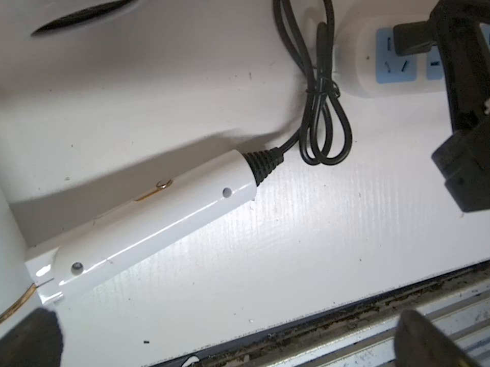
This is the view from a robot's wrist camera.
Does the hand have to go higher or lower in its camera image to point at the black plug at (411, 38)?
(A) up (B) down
A
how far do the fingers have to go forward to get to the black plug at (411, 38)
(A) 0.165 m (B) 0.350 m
A
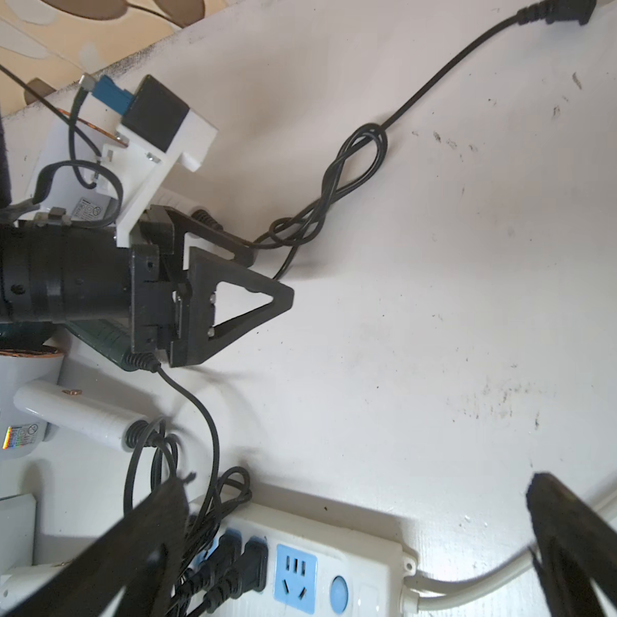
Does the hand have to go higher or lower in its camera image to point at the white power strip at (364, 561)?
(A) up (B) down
B
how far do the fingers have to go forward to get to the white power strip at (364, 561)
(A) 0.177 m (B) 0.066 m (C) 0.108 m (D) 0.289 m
B
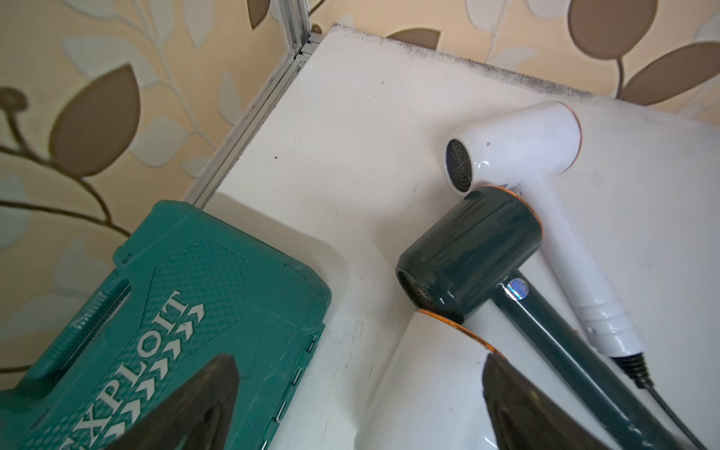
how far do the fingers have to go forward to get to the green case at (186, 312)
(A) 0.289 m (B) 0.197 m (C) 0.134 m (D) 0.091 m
D
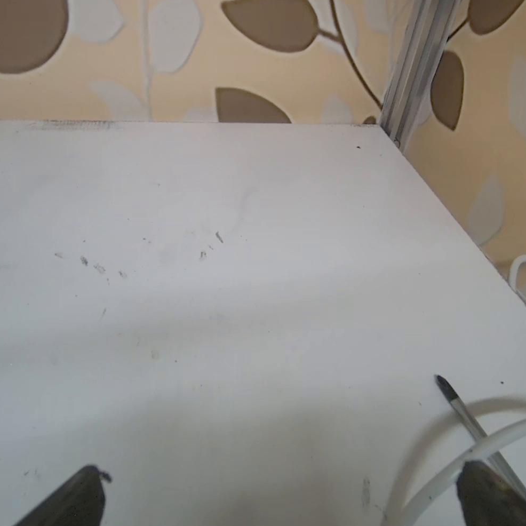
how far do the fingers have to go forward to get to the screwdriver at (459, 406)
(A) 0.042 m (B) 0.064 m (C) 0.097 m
C
